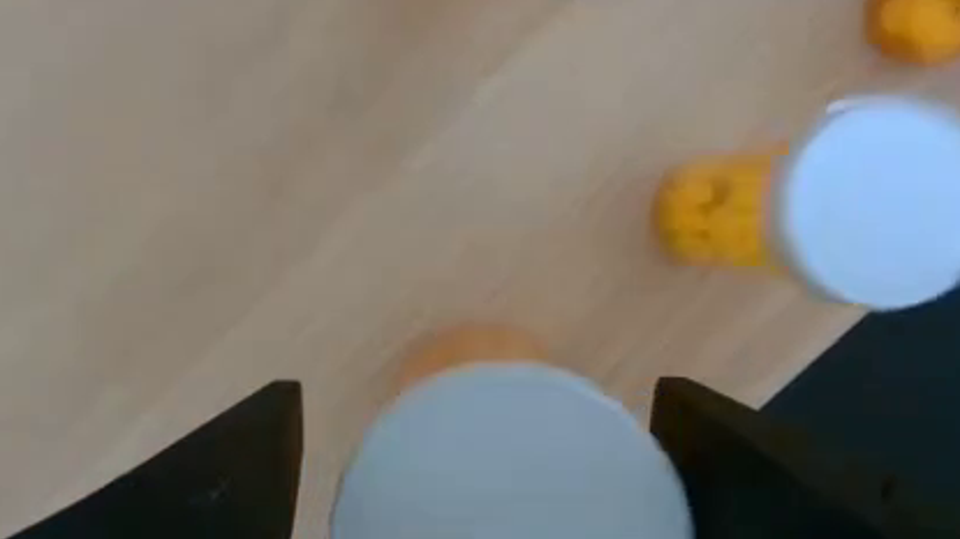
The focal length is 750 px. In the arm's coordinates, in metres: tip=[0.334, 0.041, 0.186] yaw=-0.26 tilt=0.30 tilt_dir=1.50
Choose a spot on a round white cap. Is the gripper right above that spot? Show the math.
Round white cap: at (514, 519)
Spot straight below the gripper: (476, 404)
Error right in the picture ≈ 0.005 m
Error up in the picture ≈ -0.010 m
Picture right, in the arm's axes = (cos(yaw), sin(yaw)) = (cos(-0.26), sin(-0.26)) = (0.966, -0.257)
Picture up, in the arm's axes = (-sin(yaw), cos(yaw)) = (0.257, 0.966)
Move = error right · picture right + error up · picture up = 0.005 · (0.966, -0.257) + (-0.010) · (0.257, 0.966) = (0.002, -0.011) m
Goal = tip + move = (0.334, 0.041) + (0.002, -0.011) = (0.336, 0.030) m
Distance to move = √(0.002² + (-0.011)²) = 0.011 m
Lined up (within 0.02 m)? 0.011 < 0.02, so yes
